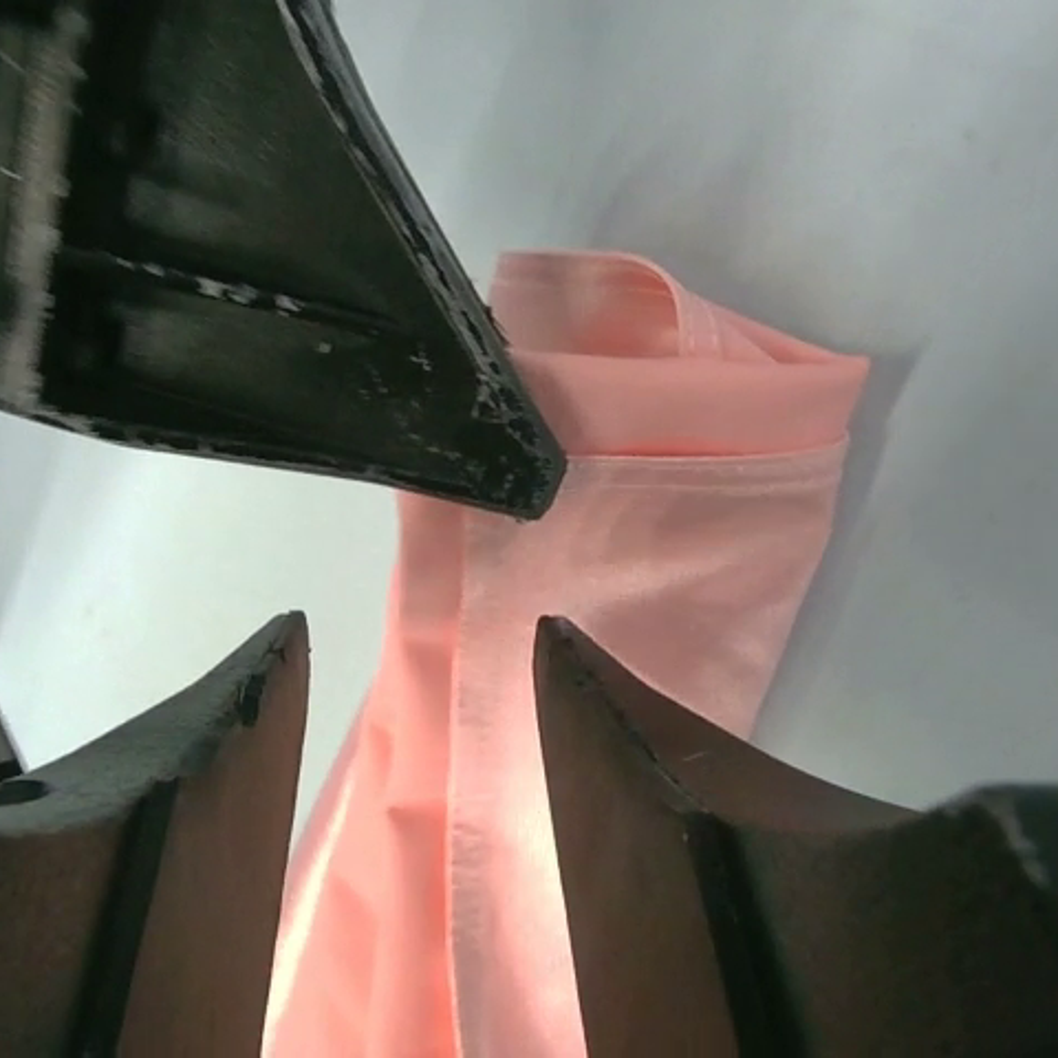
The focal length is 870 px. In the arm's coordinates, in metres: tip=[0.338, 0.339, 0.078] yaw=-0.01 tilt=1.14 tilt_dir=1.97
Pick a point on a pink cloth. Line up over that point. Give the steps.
Pink cloth: pixel (697, 419)
Where the gripper would land: (484, 630)
Error right in the image ≈ 0.041 m
Error up in the image ≈ 0.035 m
Image right, in the arm's axes = (cos(yaw), sin(yaw)) = (cos(-0.01), sin(-0.01)) = (1.000, -0.010)
Image up, in the arm's axes = (-sin(yaw), cos(yaw)) = (0.010, 1.000)
Move = error right × image right + error up × image up = 0.041 × (1.000, -0.010) + 0.035 × (0.010, 1.000) = (0.041, 0.035) m
Target = tip + move = (0.338, 0.339) + (0.041, 0.035) = (0.379, 0.374) m
Distance to move = √(0.041² + 0.035²) = 0.054 m
Lined up to begin with (within 0.02 m)? 0.054 ≥ 0.02, so no
